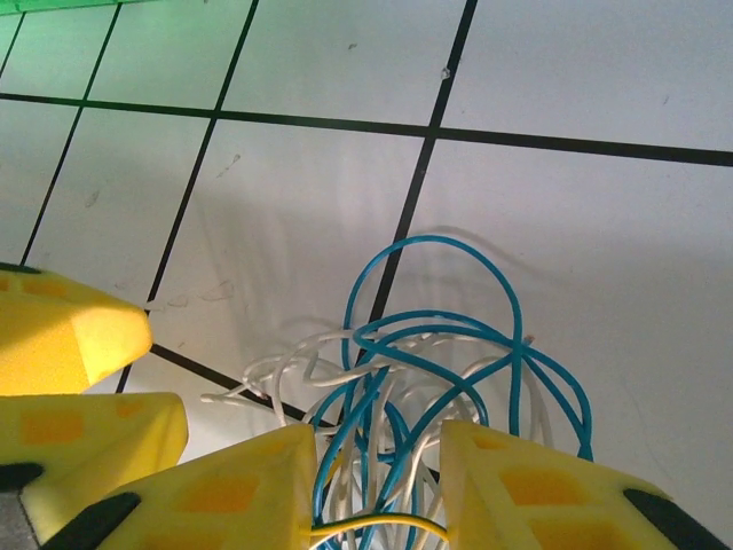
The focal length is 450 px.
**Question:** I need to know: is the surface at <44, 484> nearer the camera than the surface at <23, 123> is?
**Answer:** yes

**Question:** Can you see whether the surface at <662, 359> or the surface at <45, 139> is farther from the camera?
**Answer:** surface at <45, 139>

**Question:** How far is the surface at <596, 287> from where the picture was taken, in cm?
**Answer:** 11.7

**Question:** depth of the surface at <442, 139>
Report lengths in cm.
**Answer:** 14.4

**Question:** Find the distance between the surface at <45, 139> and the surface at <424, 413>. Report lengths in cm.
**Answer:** 25.4

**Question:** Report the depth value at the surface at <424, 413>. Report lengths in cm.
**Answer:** 12.8

